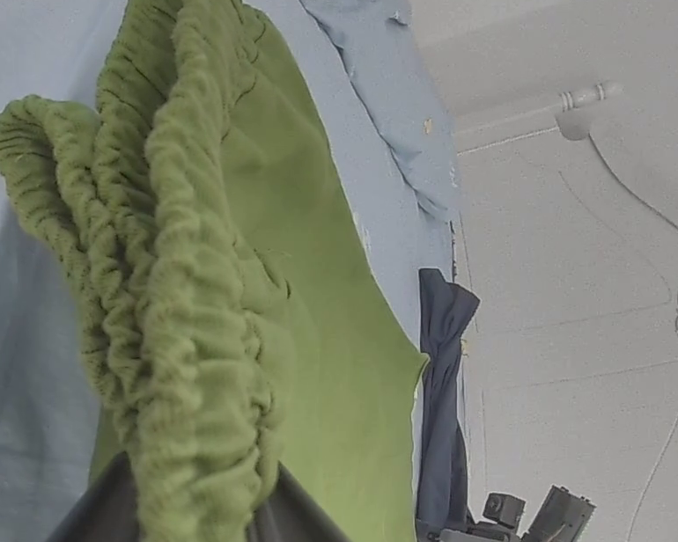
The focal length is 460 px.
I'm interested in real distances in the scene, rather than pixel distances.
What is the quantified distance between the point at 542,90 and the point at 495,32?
0.381 meters

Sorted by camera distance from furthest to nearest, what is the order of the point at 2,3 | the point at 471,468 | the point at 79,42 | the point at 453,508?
the point at 471,468
the point at 453,508
the point at 79,42
the point at 2,3

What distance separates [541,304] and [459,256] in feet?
0.806

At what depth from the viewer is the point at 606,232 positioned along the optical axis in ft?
3.700

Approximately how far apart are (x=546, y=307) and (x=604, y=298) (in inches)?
5.46

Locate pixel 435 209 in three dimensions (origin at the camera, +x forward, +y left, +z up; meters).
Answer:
(0.885, -0.184, 0.112)

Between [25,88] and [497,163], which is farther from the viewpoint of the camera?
[497,163]

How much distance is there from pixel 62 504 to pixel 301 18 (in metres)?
0.446

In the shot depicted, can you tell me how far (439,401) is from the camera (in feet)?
2.066

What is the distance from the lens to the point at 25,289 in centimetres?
10.7

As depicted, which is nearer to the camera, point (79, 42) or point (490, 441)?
point (79, 42)

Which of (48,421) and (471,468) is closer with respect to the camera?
(48,421)

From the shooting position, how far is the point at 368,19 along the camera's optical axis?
52.3cm

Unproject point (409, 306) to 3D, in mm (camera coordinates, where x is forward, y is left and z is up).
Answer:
(621, -92, -47)

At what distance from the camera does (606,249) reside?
1111 millimetres

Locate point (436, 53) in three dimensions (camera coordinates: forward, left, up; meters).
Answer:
(1.706, -0.414, 0.826)

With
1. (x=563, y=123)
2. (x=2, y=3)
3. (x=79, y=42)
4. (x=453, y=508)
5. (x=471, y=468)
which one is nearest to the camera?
(x=2, y=3)

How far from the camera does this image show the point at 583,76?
137.7 cm

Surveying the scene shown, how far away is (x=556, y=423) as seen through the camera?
1.002 m

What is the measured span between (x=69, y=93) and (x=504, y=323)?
1.140 metres

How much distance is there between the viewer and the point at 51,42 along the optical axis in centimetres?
12.2

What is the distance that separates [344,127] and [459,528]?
0.506m

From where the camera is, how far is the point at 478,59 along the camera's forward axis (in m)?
1.596
